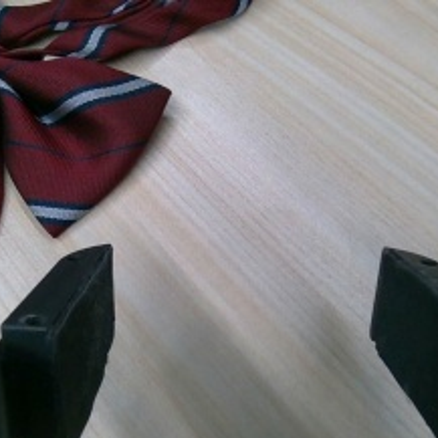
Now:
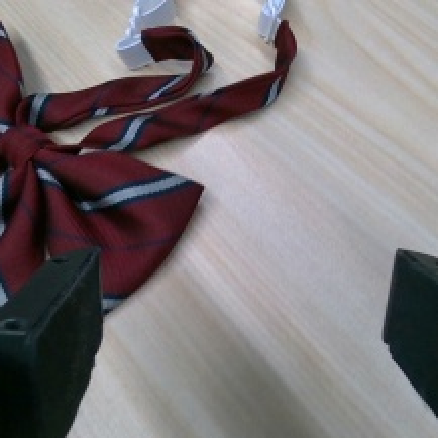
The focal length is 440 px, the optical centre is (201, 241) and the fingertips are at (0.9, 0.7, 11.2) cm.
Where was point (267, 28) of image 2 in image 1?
out of view
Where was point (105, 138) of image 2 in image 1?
[66, 45]
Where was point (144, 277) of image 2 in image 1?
[109, 187]
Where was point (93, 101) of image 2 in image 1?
[53, 14]
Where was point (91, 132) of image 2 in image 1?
[51, 41]
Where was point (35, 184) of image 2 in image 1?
out of view
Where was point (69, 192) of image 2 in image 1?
[26, 100]
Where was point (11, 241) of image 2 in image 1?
out of view
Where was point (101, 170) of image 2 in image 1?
[60, 74]
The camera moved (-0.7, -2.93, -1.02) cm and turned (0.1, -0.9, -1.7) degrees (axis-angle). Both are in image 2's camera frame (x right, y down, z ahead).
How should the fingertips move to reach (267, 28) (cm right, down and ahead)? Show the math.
Match in image 1: out of view, so can't triangulate
Depth ≈ 18.0 cm
Right of the camera = (x − centre x) × depth / focal length = (267 − 201) × 18.0 / 440 = 2.7 cm
Down from the camera = (y − centre y) × depth / focal length = (28 − 241) × 18.0 / 440 = -8.7 cm
Offset = (right, down, depth) − fingertips = (2.7, -8.7, 18.0) − (0.9, 0.7, 11.2) = (1.8, -9.4, 6.8) cm
Between the fingers? no
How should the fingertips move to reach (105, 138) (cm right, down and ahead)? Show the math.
Match in image 1: (66, 45)
Lens distortion: small
Corrected for the turn = (66, 45) rotated by (-0.1, 0.9, 1.7) degrees = (79, 43)
Shift in y = 43 − 138 = -95 px
Pixels from centre = 43 − 241 = -198 px
Depth = (focal length × move down − pixels from centre × move ahead) / shift = (440 × (-2.93) − (-198) × (-1.02)) / (-95) = (-1289.2 − 201.96) / (-95) = -1491.16 / (-95) = 15.7 cm
Right of the camera = (x − centre x) × depth / focal length = (105 − 201) × 15.7 / 440 = -3.4 cm
Down from the camera = (y − centre y) × depth / focal length = (138 − 241) × 15.7 / 440 = -3.7 cm
Offset = (right, down, depth) − fingertips = (-3.4, -3.7, 15.7) − (0.9, 0.7, 11.2) = (-4.3, -4.4, 4.5) cm
Between the fingers? no
